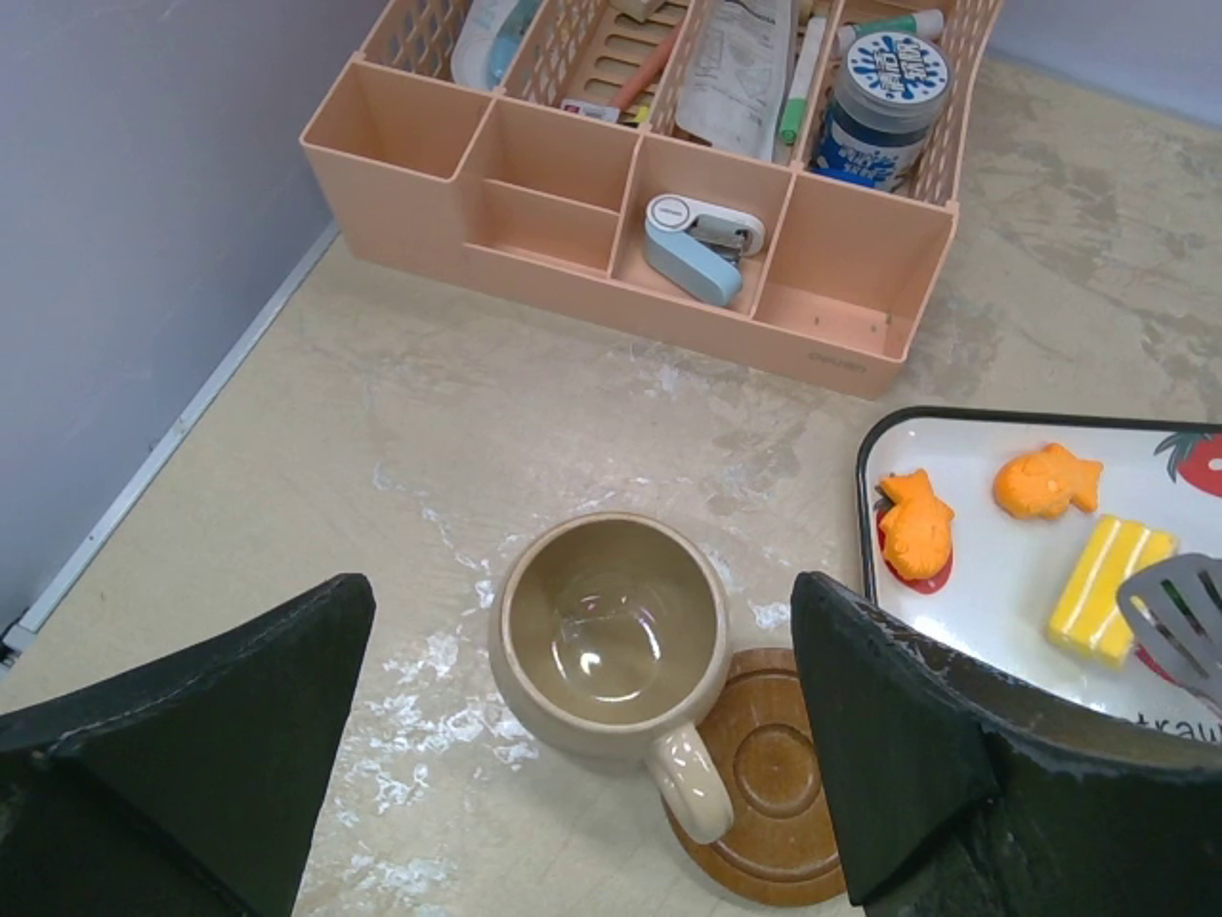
<question>If the camera swivels sideways, in which direction, right or left, does the orange fish-shaped sweet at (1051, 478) get centred before it is lost?</question>
<answer>Right</answer>
<question>To shrink the gap between the orange fish-shaped sweet and the tan ceramic mug, which way in the picture should the orange fish-shaped sweet be slid, left or right?</question>
<answer>Left</answer>
